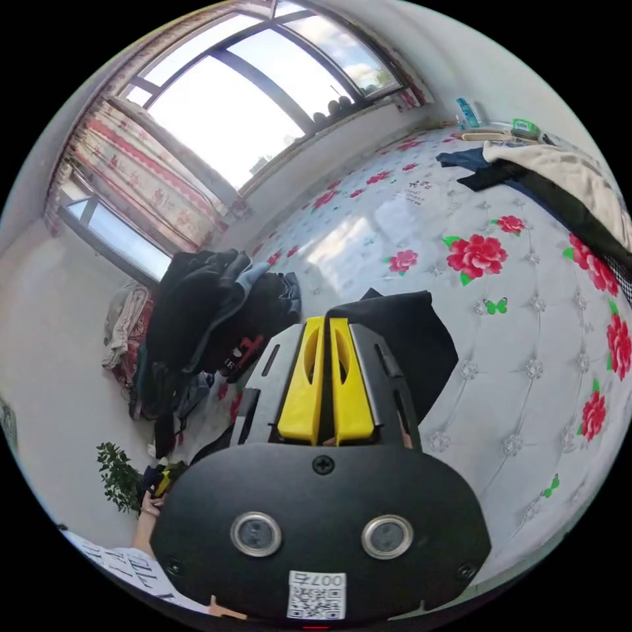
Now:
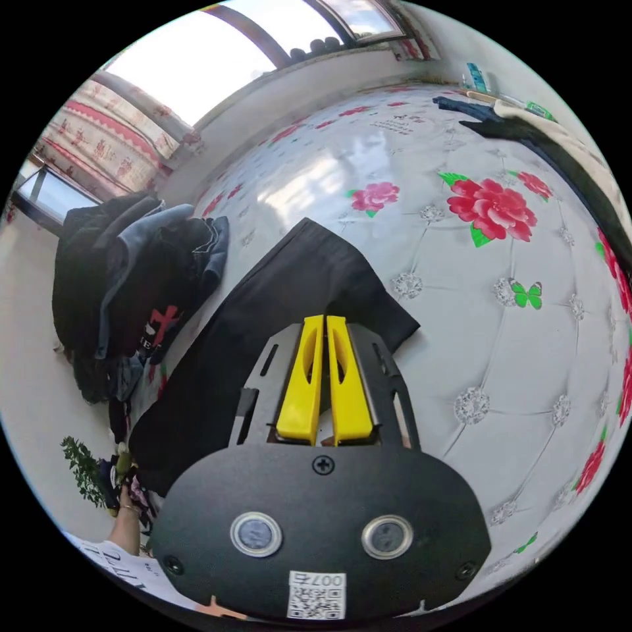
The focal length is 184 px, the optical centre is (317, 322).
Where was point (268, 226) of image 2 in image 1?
[333, 282]
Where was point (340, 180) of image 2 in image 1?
[379, 249]
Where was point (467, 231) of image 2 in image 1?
[458, 277]
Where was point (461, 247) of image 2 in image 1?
[453, 288]
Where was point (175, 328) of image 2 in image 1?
[256, 354]
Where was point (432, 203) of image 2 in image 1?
[437, 262]
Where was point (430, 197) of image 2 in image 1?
[436, 258]
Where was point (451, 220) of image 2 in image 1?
[448, 271]
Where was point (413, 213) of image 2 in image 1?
[426, 271]
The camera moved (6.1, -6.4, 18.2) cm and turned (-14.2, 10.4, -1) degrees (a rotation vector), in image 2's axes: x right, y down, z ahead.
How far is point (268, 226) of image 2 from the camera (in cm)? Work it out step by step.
Match in image 1: (333, 282)
Lens distortion: too large to triangulate
Depth ≈ 38.3 cm
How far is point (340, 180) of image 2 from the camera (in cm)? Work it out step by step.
Match in image 1: (379, 249)
Lens distortion: too large to triangulate
Depth ≈ 32.7 cm
